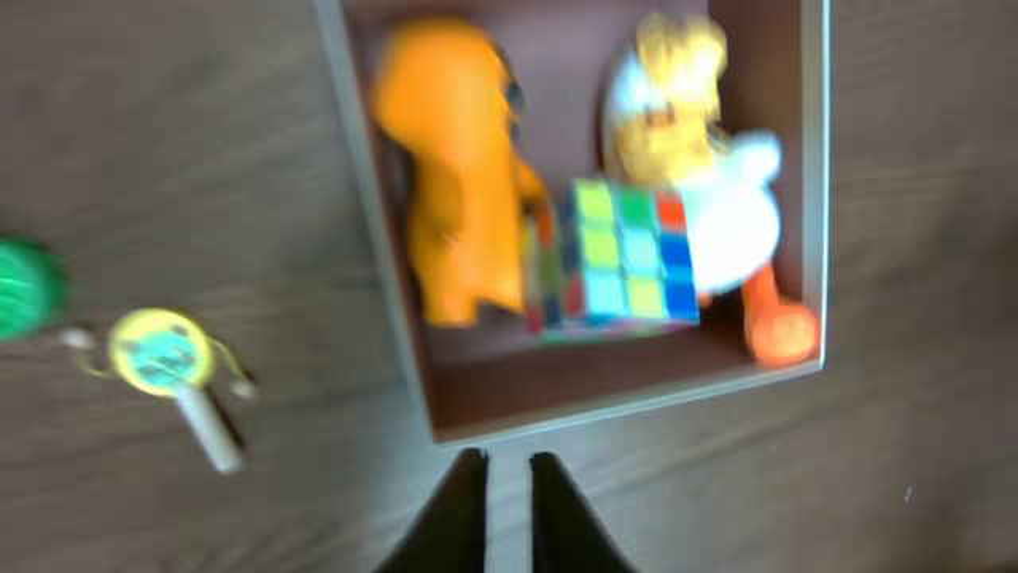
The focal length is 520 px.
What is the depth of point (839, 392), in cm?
35.9
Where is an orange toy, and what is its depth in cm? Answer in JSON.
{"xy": [447, 96], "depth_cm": 21.9}
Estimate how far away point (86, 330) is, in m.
0.285
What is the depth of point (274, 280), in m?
0.292
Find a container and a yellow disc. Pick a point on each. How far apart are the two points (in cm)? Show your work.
Container: at (497, 384), depth ≈ 28.1 cm
Yellow disc: at (161, 347), depth ≈ 28.5 cm
Gap in the image plane ≈ 18.8 cm
Depth gap = 28.5 − 28.1 = 0.4 cm
Straight-line distance = √(gap in the image plane² + depth gap²) = √(18.8² + 0.4²) = 18.8 cm
